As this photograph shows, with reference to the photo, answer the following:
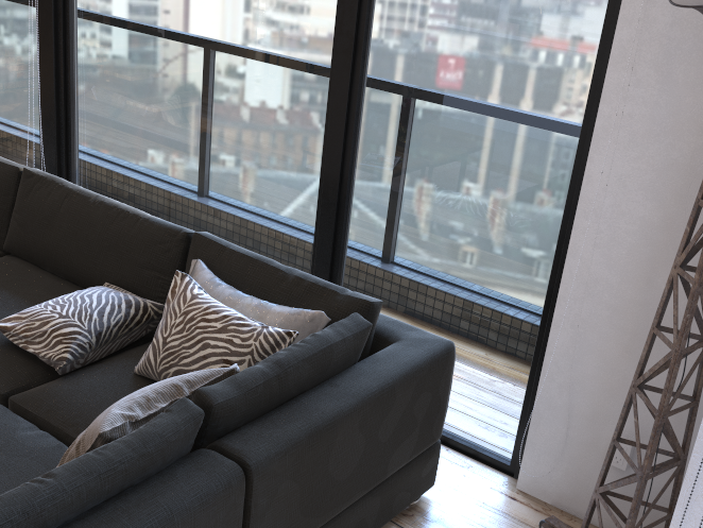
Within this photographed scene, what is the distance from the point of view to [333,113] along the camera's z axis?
341 cm

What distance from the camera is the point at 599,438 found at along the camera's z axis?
120 inches

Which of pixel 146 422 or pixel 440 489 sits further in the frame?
pixel 440 489

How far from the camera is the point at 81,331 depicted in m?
2.97

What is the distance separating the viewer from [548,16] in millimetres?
2900

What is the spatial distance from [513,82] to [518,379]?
1.00m

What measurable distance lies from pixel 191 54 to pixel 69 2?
0.75 m

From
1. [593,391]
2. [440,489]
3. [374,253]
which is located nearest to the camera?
[593,391]

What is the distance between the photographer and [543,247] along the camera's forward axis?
309 cm

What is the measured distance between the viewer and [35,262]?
3.69m

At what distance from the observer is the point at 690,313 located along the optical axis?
244 cm

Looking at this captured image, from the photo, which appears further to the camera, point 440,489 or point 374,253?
point 374,253

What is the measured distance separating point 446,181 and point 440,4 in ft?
1.88

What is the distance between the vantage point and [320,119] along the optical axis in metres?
3.50

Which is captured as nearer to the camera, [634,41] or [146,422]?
[146,422]

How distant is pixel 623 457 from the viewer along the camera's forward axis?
2.70 metres

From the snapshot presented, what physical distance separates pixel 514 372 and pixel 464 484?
427 millimetres

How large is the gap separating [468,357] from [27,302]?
5.25ft

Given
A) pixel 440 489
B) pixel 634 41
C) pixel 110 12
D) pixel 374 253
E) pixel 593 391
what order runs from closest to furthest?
1. pixel 634 41
2. pixel 593 391
3. pixel 440 489
4. pixel 374 253
5. pixel 110 12

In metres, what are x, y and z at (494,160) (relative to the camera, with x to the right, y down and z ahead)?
(0.46, -0.34, 3.12)

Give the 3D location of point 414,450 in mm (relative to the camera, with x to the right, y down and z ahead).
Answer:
(198, 586, 2944)

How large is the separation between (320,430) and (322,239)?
1.27 meters

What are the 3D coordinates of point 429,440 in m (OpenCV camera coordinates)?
(0.25, 0.57, 3.01)
